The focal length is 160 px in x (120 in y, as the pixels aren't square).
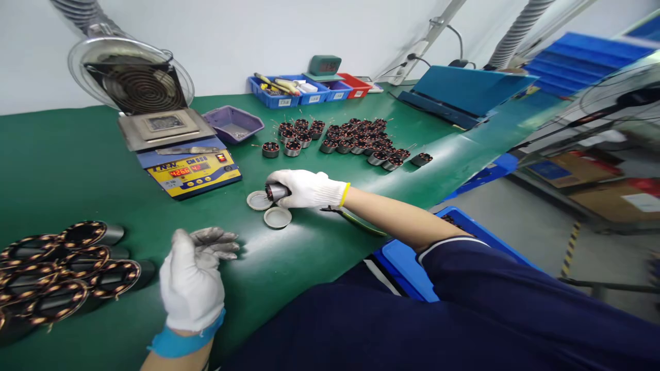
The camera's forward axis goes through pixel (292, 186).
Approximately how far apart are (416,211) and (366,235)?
0.417 ft

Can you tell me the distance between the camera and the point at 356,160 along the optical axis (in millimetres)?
492

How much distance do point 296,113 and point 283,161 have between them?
1.106 feet

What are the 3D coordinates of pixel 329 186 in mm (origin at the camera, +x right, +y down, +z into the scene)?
(58, 1, 251)

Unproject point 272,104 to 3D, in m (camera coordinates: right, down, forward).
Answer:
(-0.073, -0.386, 0.576)

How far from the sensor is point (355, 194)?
0.25 meters

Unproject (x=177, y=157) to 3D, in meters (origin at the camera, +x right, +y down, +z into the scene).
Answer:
(-0.204, -0.067, 0.284)

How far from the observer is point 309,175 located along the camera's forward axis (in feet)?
0.90

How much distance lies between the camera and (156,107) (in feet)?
1.10

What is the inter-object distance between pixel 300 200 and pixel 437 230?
20.3cm

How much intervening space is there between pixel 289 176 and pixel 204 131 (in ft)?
0.72

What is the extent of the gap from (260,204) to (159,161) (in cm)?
20.2

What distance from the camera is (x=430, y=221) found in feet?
0.76

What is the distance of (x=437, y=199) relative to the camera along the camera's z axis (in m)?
0.42

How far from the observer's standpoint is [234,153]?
1.498 feet

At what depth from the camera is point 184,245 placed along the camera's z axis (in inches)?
6.57

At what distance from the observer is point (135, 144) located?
0.27 meters
